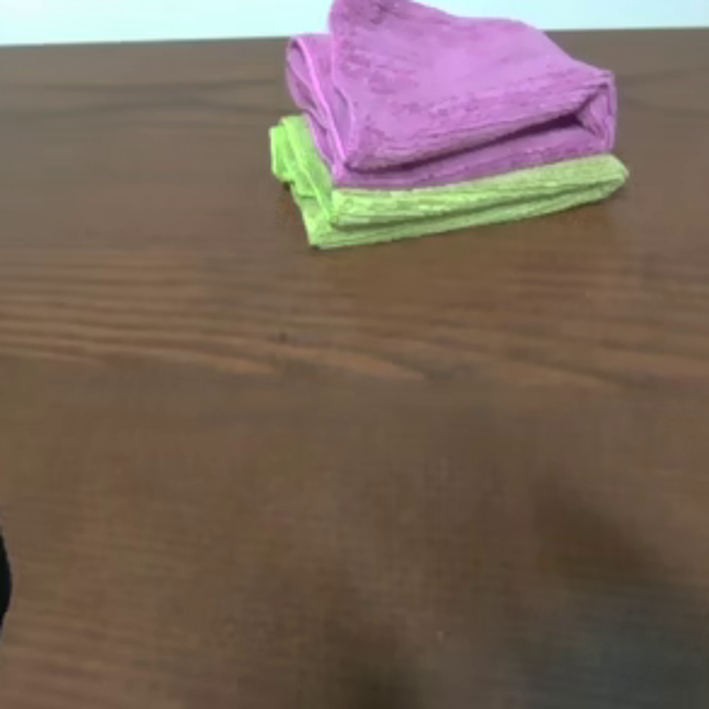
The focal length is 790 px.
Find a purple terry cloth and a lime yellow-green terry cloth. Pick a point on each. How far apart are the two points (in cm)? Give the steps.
Purple terry cloth: pixel (446, 100), depth ~ 36.9 cm
Lime yellow-green terry cloth: pixel (356, 216), depth ~ 37.1 cm
Difference in the image plane ~ 6.9 cm
Depth difference = 37.1 - 36.9 = 0.2 cm
Distance = sqrt(difference in the image plane**2 + depth difference**2) = sqrt(6.9**2 + 0.2**2) = 6.9 cm
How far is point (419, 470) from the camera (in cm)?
28.2
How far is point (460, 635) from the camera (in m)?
0.234
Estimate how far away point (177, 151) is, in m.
0.483
